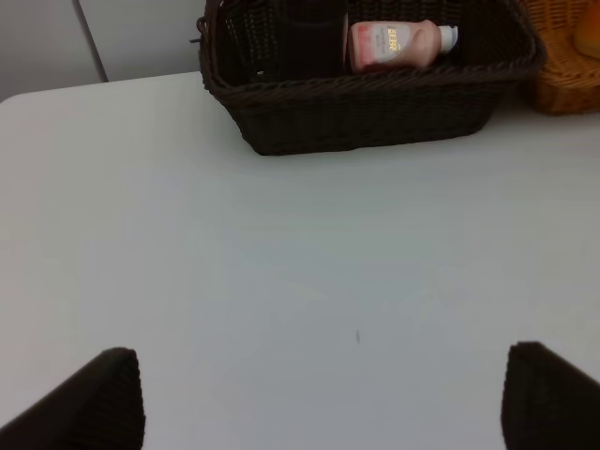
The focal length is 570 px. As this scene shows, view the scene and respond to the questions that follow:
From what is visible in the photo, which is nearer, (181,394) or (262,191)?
(181,394)

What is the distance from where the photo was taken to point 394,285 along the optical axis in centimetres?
38.1

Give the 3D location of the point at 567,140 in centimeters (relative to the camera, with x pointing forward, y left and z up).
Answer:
(47.1, -22.0, 6.7)

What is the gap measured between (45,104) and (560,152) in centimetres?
45.0

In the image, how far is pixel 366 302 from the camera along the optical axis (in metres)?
0.373

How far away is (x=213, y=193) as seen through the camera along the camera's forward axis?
441mm

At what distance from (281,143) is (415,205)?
4.57 inches

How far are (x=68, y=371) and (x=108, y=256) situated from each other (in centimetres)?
8.7

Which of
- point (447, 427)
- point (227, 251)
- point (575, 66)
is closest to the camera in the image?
point (447, 427)

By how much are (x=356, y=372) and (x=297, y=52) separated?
0.880ft

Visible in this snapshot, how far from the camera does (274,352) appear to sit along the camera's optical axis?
13.83 inches

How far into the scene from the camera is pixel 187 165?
0.463 m

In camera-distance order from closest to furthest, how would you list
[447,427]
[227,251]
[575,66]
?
[447,427] → [227,251] → [575,66]

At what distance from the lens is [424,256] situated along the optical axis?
39.7cm

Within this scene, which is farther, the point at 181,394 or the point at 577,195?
the point at 577,195

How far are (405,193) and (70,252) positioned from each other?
0.815 ft

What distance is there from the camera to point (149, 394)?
13.18 inches

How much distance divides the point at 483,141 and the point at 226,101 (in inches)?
8.49

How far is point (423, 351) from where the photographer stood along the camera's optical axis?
35.0 cm

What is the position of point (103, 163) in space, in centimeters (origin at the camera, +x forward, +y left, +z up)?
(46.8, 15.9, 4.7)

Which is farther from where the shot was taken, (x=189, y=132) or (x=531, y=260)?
(x=189, y=132)

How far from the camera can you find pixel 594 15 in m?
0.537

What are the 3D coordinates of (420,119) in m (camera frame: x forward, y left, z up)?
(0.444, -0.094, 0.079)
